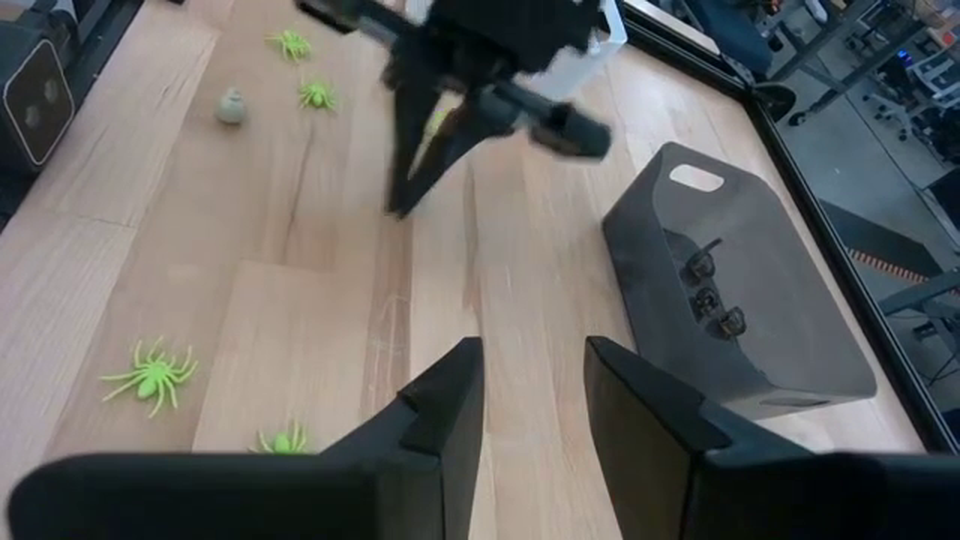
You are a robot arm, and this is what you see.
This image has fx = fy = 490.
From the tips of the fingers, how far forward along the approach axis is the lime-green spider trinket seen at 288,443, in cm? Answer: The lime-green spider trinket seen at 288,443 is 8.1 centimetres ahead.
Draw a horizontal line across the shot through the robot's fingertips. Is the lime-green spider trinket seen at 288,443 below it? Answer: Yes.
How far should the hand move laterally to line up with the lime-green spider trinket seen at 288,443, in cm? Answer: Roughly 9.9 centimetres left for the lime-green spider trinket seen at 288,443.
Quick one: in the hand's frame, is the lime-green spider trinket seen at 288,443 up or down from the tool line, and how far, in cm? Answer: The gripper's vertical error to the lime-green spider trinket seen at 288,443, expressed in its own frame, is 9.4 centimetres down.
